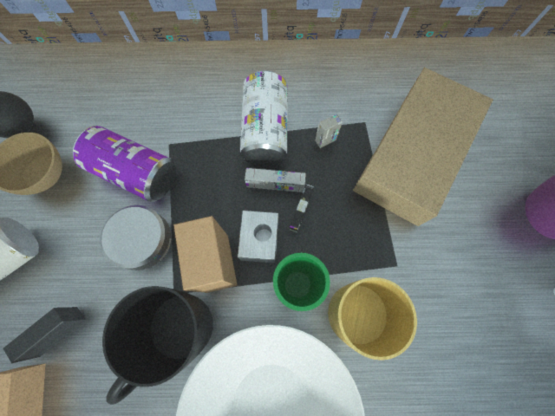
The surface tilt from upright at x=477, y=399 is 90°.
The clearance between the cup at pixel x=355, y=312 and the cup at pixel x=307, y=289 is 14 millimetres.
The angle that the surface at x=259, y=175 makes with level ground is 1°.
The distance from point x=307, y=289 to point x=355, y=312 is 70 millimetres.
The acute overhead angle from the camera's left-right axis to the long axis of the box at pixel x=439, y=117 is 59°.
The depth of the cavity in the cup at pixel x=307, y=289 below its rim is 76 millimetres.
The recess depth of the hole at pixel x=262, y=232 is 33 millimetres.
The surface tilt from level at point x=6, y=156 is 74°.
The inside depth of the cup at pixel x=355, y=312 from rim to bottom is 85 millimetres.
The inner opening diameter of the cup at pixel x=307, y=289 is 54 millimetres.
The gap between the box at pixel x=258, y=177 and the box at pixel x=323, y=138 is 60 millimetres.
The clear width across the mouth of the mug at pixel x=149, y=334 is 88 millimetres.
